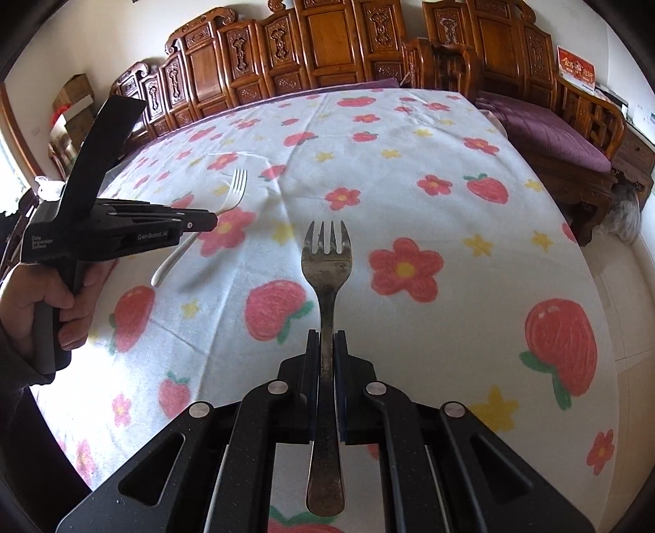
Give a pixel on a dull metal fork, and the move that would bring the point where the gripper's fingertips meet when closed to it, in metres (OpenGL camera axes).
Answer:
(327,262), offset (0.000, 0.044, -0.002)

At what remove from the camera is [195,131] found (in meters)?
0.54

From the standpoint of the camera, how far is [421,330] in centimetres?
14.7

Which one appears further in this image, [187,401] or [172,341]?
[172,341]

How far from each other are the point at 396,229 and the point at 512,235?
10.8 cm

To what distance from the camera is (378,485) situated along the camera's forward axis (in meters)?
0.10

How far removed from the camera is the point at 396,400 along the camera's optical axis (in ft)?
0.24

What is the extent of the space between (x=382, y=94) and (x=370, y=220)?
424 mm

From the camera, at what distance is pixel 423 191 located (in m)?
0.22

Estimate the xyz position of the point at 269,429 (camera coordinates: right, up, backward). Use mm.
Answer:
(-17, -45, -63)

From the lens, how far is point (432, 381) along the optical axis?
128 millimetres

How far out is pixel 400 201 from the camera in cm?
21.7

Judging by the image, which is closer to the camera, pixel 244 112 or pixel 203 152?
pixel 203 152

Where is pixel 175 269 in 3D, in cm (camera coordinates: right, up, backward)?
(-15.2, 0.7, -22.3)

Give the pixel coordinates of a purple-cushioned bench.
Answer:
(548, 135)

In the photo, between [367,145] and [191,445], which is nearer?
[191,445]

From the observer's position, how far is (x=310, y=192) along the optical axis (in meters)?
0.25

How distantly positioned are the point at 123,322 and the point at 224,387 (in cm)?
15.4

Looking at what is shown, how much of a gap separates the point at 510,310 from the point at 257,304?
18.3 centimetres
